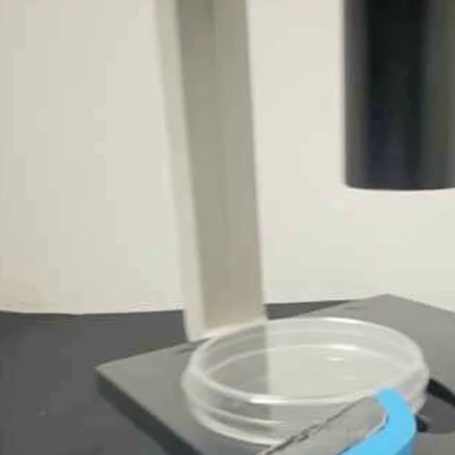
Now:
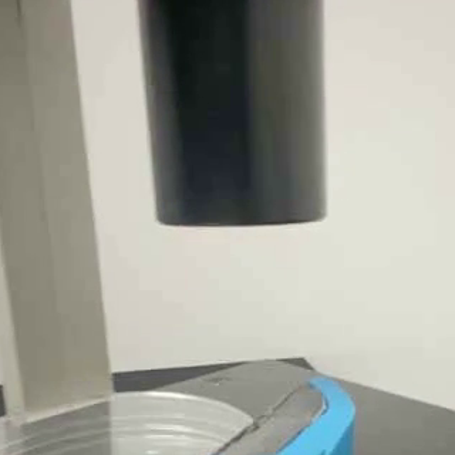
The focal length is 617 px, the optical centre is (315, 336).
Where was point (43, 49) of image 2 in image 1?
[232, 51]
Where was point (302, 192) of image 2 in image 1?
[451, 163]
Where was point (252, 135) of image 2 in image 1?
[422, 120]
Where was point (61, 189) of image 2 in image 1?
[235, 164]
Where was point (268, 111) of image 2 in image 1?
[435, 102]
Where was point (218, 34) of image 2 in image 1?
[405, 47]
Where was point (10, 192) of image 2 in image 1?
[199, 164]
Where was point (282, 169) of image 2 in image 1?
[440, 145]
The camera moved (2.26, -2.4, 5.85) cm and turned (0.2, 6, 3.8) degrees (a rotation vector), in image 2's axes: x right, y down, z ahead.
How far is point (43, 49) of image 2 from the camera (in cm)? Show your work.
Same point in image 1: (232, 51)
Lens distortion: small
Without the rotation = (232, 51) rotated by (-0.2, -6, -3.8) degrees = (146, 56)
Disparity in x = 146 - 43 = 103 px
Pixels from centre = 146 - 315 = -169 px
Depth = (focal length * move right - pixels from centre * move ahead) / disparity = (617 * 2.26 - (-169) * 5.85) / 103 = (1394.42 - (-988.65)) / 103 = 2383.07 / 103 = 23.1 cm
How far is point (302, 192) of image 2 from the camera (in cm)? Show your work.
Same point in image 1: (451, 163)
Lens distortion: small
Without the rotation = (451, 163) rotated by (-0.2, -6, -3.8) degrees = (373, 162)
Disparity in x = 373 - 302 = 71 px
Pixels from centre = 373 - 315 = 58 px
Depth = (focal length * move right - pixels from centre * move ahead) / disparity = (617 * 2.26 - 58 * 5.85) / 71 = (1394.42 - 339.3) / 71 = 1055.12 / 71 = 14.9 cm
